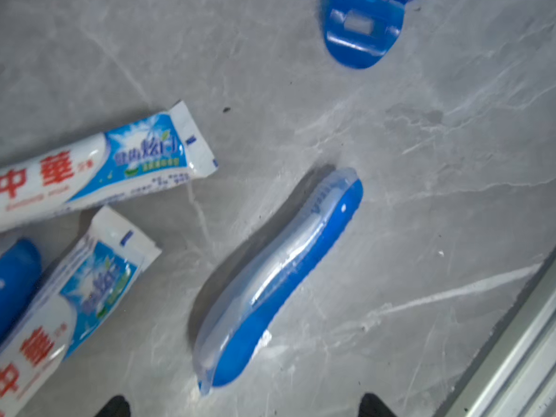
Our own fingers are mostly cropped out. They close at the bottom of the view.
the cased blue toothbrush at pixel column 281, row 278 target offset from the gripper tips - 0.6 inches right; 0.5 inches up; 1.9 inches forward
